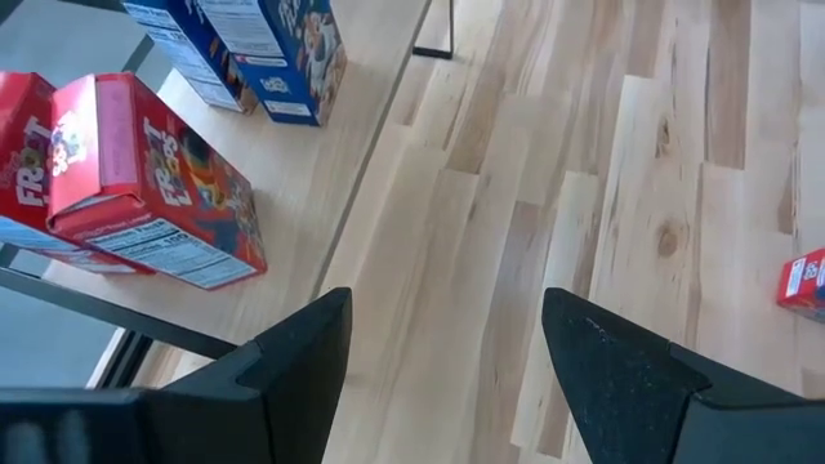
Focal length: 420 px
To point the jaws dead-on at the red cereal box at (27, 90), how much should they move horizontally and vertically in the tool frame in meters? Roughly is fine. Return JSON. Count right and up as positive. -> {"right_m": -0.20, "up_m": 0.05}
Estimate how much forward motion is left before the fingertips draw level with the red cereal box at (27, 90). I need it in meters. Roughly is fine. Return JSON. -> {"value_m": 0.12}
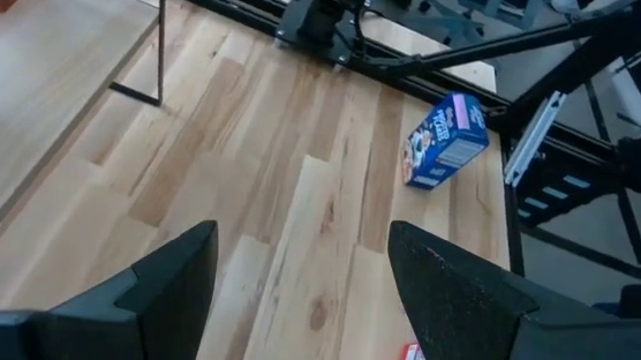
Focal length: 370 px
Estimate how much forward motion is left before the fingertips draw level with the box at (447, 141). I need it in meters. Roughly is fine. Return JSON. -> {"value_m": 0.34}
